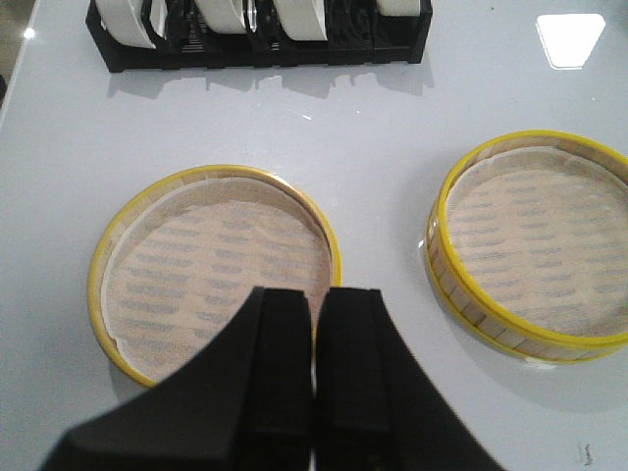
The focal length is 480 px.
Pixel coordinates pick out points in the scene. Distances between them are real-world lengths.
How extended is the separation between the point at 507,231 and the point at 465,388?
154 millimetres

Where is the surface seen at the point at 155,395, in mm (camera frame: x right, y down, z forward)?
(-24, 27, 73)

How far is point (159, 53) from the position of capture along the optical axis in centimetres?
60.6

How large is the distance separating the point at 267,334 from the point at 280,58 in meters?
0.565

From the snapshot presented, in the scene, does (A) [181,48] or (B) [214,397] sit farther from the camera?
(A) [181,48]

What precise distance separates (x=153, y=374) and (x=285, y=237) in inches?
6.65

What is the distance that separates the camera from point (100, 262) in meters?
0.438

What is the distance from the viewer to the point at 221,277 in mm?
470

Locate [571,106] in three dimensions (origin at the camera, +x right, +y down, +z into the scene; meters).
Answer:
(0.312, -0.131, 0.590)

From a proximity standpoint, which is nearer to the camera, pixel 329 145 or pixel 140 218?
pixel 140 218

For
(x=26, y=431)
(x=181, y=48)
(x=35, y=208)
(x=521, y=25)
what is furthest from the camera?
(x=521, y=25)

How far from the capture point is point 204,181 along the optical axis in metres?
0.491

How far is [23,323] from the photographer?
1.542 feet

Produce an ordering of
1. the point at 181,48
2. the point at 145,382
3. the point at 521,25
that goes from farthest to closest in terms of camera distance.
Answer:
the point at 521,25 → the point at 181,48 → the point at 145,382

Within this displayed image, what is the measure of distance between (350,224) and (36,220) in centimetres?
33.9

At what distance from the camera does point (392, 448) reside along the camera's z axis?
0.072m

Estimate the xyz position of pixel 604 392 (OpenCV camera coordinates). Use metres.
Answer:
(0.258, 0.159, 0.432)

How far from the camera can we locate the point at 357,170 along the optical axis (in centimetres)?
55.1

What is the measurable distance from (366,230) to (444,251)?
0.341 feet

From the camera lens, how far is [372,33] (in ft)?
2.027

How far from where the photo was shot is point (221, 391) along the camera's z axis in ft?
0.246

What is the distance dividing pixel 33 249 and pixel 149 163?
0.491 feet

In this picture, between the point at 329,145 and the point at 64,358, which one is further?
the point at 329,145
